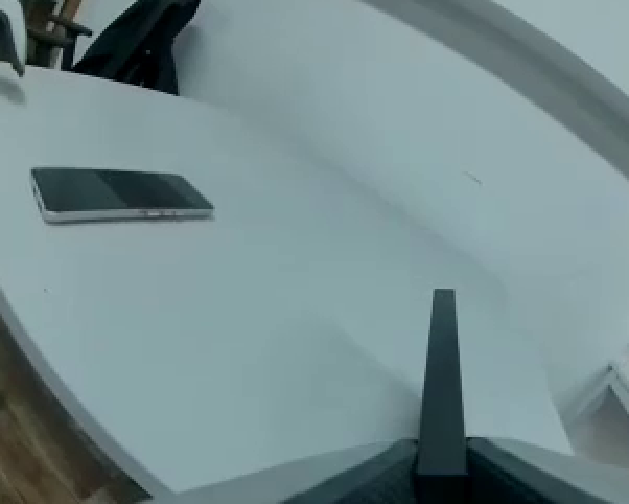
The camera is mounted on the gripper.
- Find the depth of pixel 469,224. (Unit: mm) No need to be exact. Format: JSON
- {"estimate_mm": 1004}
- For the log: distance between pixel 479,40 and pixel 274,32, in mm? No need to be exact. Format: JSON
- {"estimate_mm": 841}
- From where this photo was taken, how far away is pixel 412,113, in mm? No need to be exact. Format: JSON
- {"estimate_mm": 1058}
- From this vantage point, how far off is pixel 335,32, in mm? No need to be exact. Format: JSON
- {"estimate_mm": 1168}
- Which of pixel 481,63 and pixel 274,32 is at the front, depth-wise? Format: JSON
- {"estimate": "pixel 481,63"}
